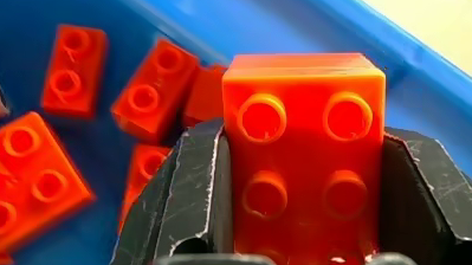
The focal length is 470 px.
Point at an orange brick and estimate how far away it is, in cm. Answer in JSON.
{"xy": [77, 60], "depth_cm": 16.2}
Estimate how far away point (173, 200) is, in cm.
6.7
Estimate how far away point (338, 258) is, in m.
0.095
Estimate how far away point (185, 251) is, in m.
0.062
